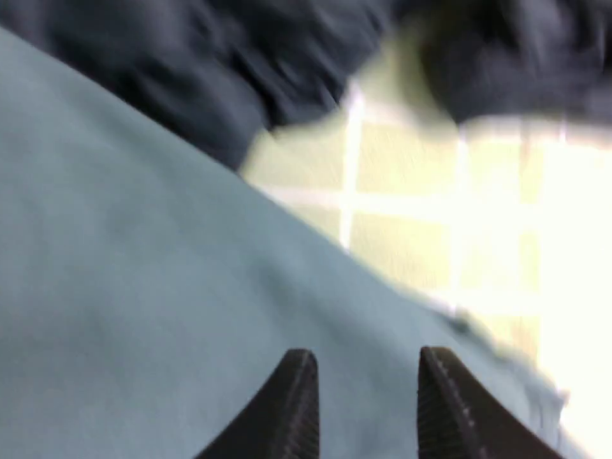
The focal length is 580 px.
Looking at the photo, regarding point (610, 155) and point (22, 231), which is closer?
point (22, 231)

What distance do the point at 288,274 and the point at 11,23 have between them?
0.124m

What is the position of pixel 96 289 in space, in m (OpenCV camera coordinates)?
(-0.068, 0.020, 0.195)

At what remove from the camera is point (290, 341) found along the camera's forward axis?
20.4 centimetres

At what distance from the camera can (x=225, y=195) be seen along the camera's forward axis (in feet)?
0.656

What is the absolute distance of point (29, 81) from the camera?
0.633 ft

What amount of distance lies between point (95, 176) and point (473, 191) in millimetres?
137

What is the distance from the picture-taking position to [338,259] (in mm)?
209

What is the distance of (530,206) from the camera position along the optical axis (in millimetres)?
228

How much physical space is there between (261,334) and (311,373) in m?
0.103

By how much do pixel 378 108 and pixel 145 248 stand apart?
0.328 ft

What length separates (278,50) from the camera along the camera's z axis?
0.718 ft

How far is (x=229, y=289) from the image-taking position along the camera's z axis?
0.201 metres

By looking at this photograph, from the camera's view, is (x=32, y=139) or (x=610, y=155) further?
(x=610, y=155)

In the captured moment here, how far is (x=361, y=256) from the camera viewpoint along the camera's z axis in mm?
217

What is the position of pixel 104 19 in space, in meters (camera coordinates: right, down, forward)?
(-0.067, -0.070, 0.202)

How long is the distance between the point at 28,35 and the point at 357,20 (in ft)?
0.375

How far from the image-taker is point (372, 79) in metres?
0.223

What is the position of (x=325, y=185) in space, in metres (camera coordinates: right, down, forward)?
(0.007, -0.017, 0.217)

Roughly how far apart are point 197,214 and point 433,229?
8.8cm
